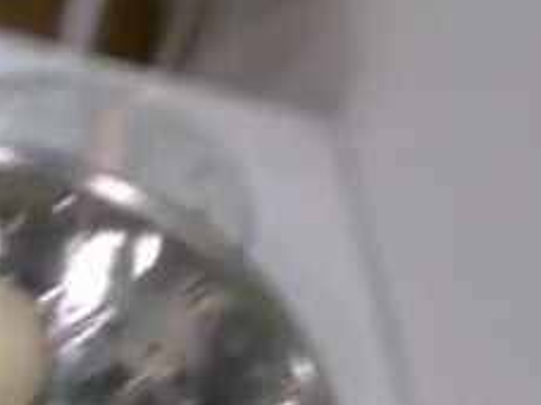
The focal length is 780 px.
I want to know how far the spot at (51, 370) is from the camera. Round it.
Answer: 39 cm
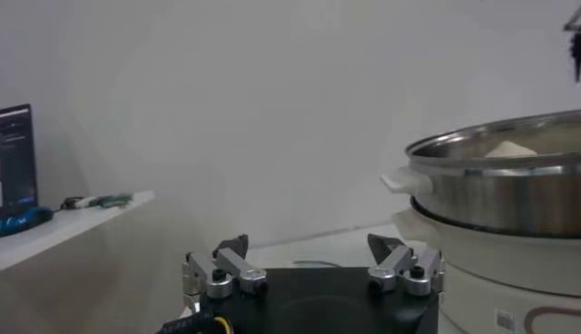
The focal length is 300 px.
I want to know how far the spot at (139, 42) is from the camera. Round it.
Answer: 70 cm
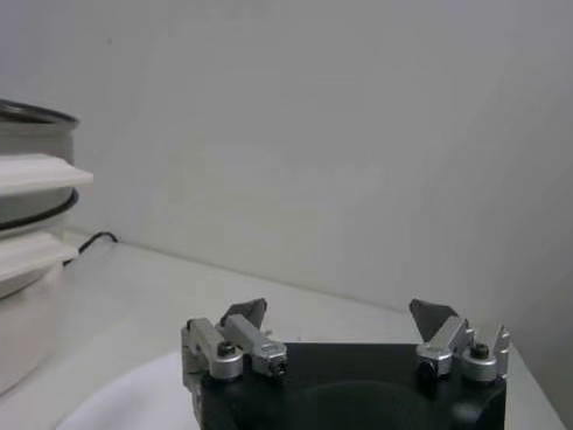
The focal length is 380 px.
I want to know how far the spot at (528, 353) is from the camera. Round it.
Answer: 55 cm
